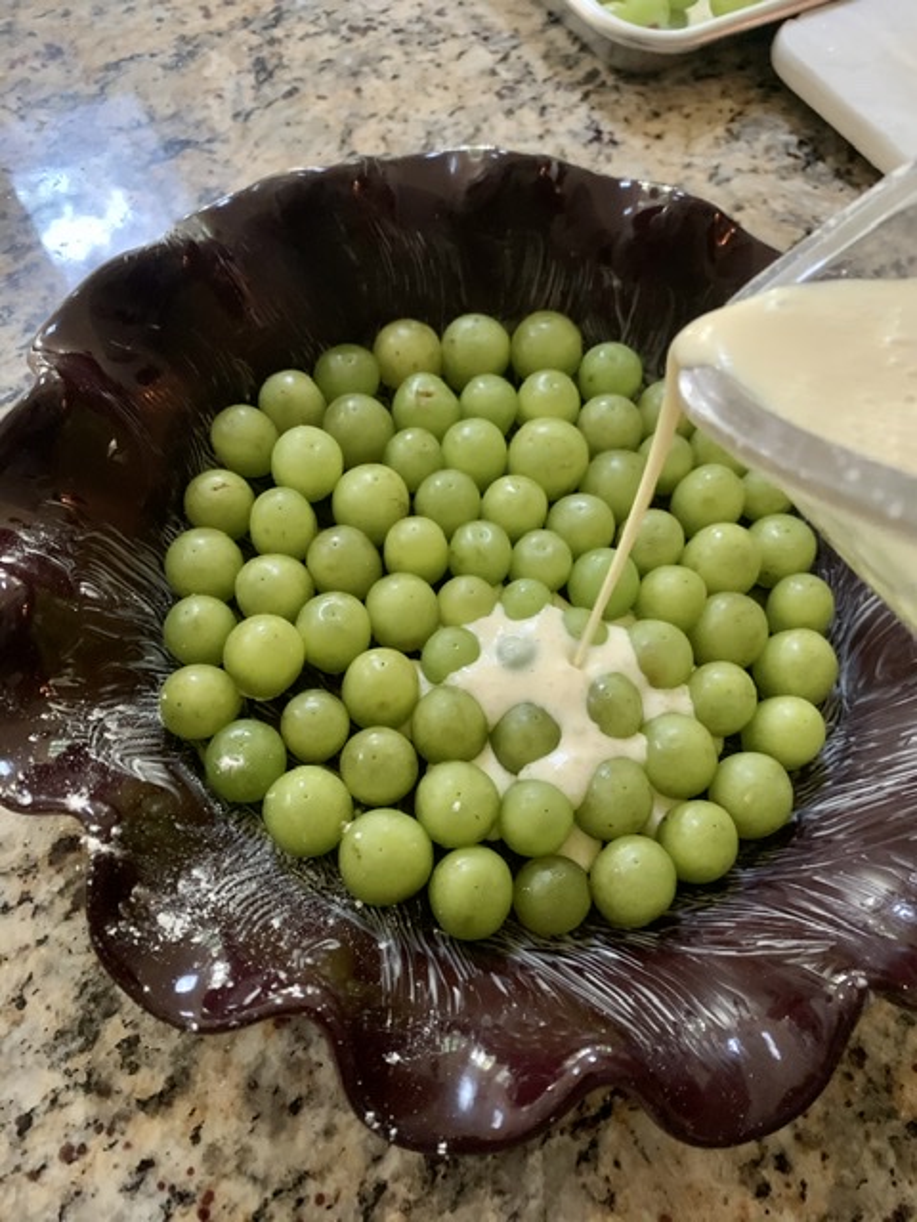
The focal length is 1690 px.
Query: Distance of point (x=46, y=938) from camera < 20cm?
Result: nope
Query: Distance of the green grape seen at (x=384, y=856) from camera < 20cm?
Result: nope
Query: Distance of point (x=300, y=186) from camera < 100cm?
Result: yep
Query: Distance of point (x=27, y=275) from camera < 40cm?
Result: nope
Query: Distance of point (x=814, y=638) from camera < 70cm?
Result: yep
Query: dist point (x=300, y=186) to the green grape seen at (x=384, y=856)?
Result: The distance is about 20.8cm.
